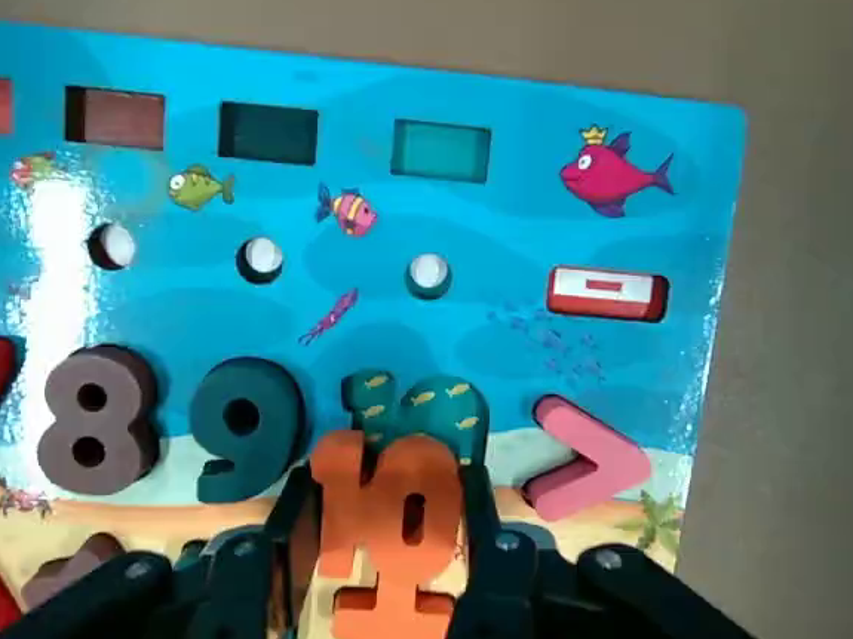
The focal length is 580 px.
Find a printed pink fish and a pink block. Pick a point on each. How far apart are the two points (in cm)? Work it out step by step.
Printed pink fish: pixel (353, 212), depth ≈ 15.2 cm
Pink block: pixel (610, 466), depth ≈ 15.7 cm
Difference in the image plane ≈ 9.8 cm
Depth difference = 15.7 - 15.2 = 0.5 cm
Straight-line distance = sqrt(difference in the image plane^2 + depth difference^2) = sqrt(9.8^2 + 0.5^2) = 9.8 cm
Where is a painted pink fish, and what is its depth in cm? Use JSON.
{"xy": [600, 175], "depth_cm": 15.4}
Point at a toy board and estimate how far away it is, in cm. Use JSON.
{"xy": [472, 261], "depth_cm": 15.5}
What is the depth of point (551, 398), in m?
0.160
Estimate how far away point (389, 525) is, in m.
0.144
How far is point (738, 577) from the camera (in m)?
0.177
